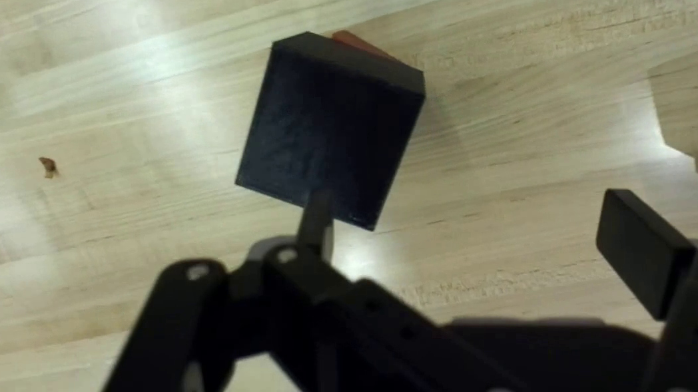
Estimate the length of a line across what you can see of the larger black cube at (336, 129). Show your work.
True size ≈ 6.4 cm
Edge pixels: (257, 103), (403, 152)
Size in the image = √((403 - 257)² + (152 - 103)²) = 154 px
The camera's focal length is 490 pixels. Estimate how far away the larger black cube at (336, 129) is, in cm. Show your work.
Depth = focal length × true size / size in the image = 490 × 6.4 / 154 = 20.4 cm
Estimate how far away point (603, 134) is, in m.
0.312
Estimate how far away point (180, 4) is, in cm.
31.6
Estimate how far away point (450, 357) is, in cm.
7.5
